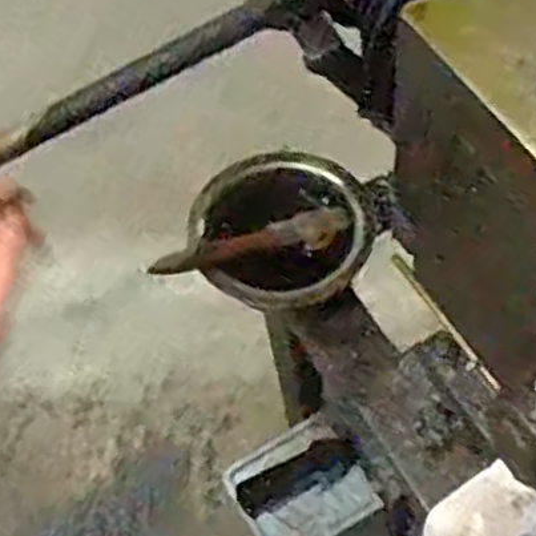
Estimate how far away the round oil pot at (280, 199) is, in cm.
69.8
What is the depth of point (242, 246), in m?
0.674
